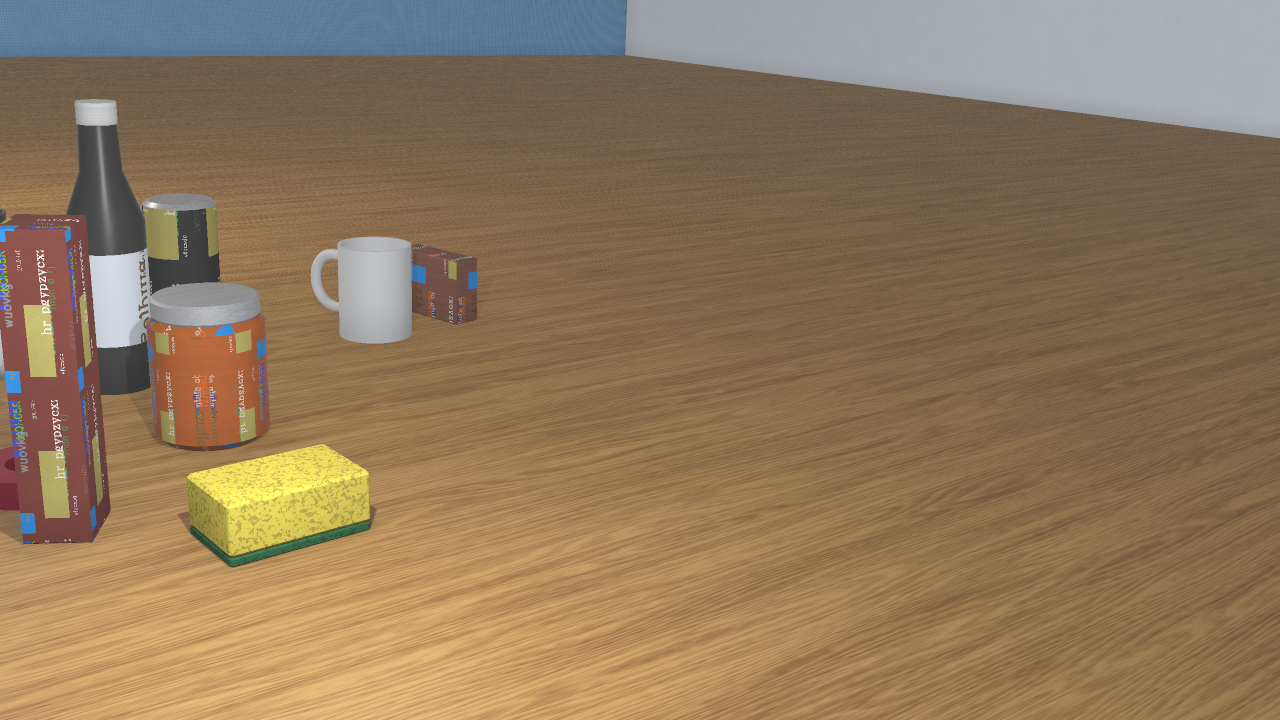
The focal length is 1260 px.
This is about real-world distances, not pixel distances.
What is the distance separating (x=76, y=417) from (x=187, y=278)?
1.526 ft

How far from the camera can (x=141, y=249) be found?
1.01 metres

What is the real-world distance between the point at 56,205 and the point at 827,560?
138.6cm

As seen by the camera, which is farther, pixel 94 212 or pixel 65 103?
pixel 65 103

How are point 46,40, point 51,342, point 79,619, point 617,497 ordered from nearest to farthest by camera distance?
point 79,619 < point 51,342 < point 617,497 < point 46,40

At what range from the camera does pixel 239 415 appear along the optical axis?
915 millimetres

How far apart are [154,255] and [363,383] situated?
267 millimetres

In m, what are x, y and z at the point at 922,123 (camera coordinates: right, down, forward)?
(0.743, -0.622, 3.324)

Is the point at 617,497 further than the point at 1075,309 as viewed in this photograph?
No

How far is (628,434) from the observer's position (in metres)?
0.99

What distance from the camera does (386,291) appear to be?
118.2 centimetres

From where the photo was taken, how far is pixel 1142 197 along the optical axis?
2270 millimetres

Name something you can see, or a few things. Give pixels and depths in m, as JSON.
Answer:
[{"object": "mug", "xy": [370, 288], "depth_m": 1.177}, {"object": "bottle", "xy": [113, 250], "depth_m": 0.991}]

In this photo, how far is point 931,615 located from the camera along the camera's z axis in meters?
0.73

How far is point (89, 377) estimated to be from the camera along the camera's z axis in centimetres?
76.1

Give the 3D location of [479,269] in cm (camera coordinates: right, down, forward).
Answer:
(-19.1, -10.8, 150.3)

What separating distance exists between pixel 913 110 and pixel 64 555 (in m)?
3.23

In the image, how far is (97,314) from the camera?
100.2 cm
